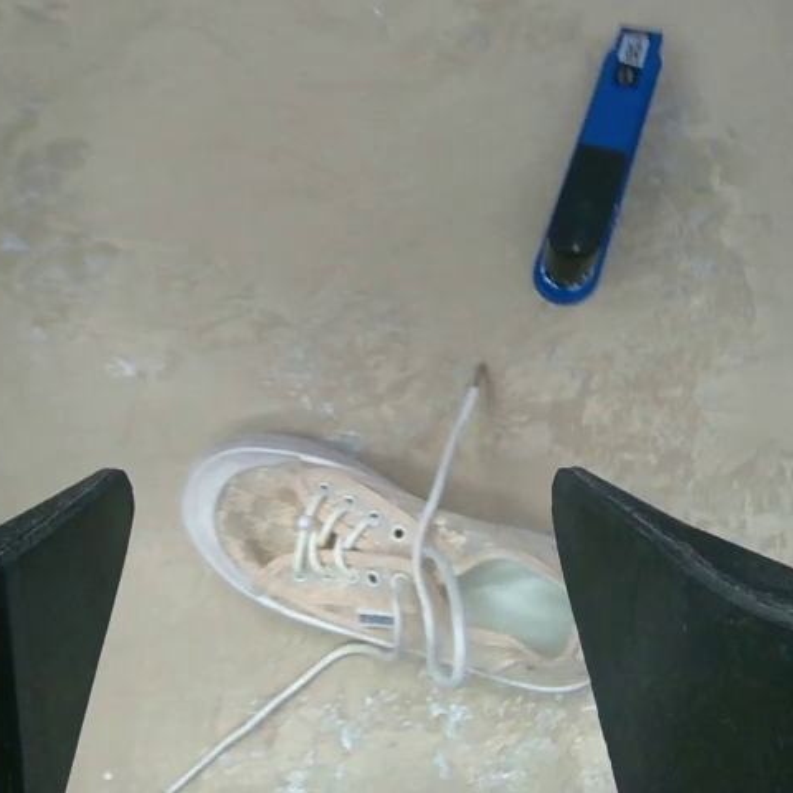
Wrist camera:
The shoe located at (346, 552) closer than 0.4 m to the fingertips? yes
